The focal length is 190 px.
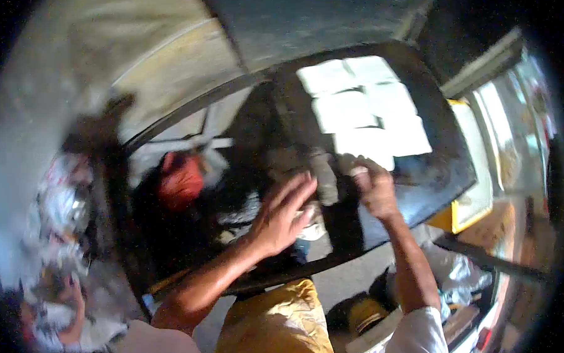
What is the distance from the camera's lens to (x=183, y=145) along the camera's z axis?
77.8 cm

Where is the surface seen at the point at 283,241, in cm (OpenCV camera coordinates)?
(0.3, 11.1, 31.6)

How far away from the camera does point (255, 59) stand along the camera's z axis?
1.633 ft

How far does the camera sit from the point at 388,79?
1.602 feet

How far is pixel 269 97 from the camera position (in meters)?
0.697

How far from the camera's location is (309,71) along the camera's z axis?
501mm

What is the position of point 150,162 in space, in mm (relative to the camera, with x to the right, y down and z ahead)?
(-700, -82, 842)

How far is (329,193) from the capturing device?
0.425 m

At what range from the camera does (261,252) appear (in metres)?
0.308

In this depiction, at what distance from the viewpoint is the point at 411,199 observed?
44.3 cm

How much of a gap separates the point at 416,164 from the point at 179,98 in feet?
2.447

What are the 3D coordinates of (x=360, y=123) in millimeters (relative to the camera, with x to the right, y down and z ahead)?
(216, -145, 477)

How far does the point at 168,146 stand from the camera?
2.429 feet

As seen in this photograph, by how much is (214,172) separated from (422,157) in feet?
3.053
